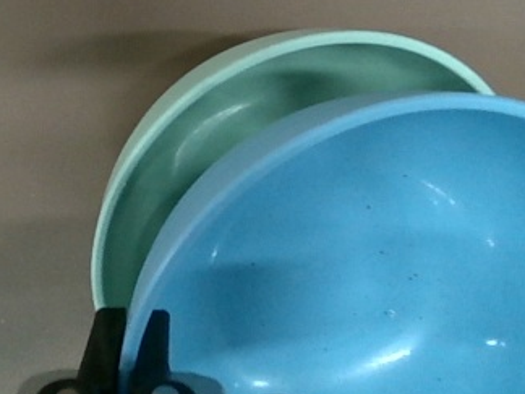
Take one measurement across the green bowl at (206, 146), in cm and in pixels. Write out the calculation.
True span ≈ 11.2 cm
Edge pixels: (98, 223), (413, 40)
Span in pixels = √((413 − 98)² + (223 − 40)²) = 364 px
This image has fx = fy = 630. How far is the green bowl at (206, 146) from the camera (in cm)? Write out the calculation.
Depth = focal length × true span ÷ span in pixels = 630 × 11.2 ÷ 364 = 19.4 cm
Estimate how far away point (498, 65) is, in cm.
24.3
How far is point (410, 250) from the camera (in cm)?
17.2
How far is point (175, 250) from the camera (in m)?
0.136
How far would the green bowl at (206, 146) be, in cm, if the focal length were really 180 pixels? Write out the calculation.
Depth = focal length × true span ÷ span in pixels = 180 × 11.2 ÷ 364 = 5.5 cm
